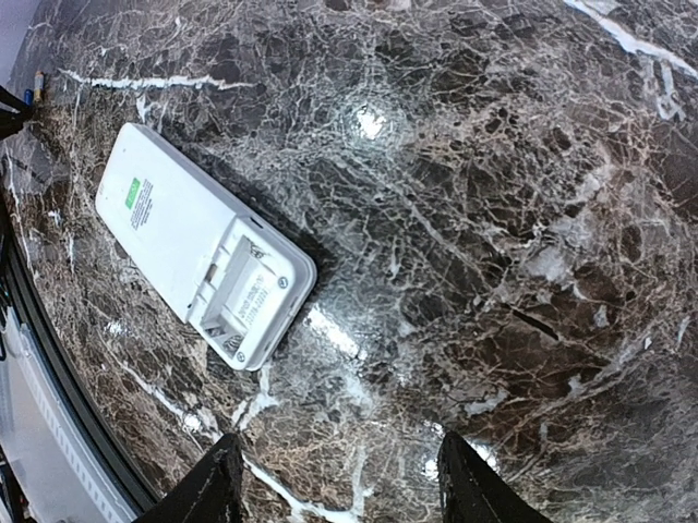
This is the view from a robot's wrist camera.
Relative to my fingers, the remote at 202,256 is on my left.
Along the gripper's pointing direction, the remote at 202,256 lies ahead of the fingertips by 0.066 metres.
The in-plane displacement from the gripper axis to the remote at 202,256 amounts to 0.054 metres left and 0.029 metres up.
